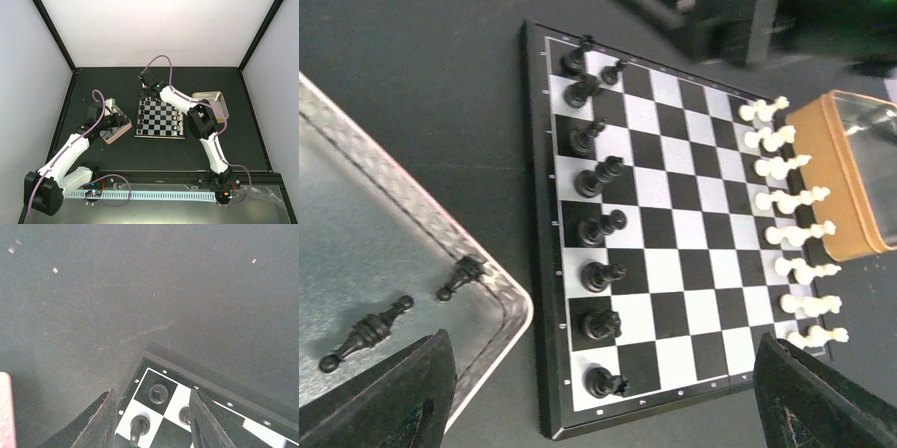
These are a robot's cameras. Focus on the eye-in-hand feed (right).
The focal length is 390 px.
Distance from the end of the fingers to the tin at x=342, y=210, please. In centimeters, please. No need to be exact. Leave out the unit.
18
Is the board at x=682, y=280 positioned to the left or right of the gripper in this frame?
right
Along the approach direction, how far is the board at x=682, y=280 past the fingertips, in centimeters? No need to be exact. Leave out the unit.
17
